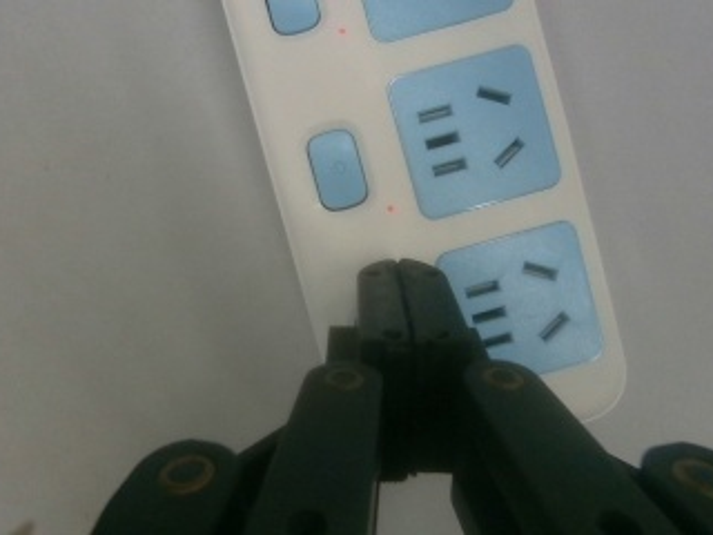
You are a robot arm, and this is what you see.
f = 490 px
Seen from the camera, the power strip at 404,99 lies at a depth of 4 inches.
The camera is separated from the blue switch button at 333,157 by 4 inches.
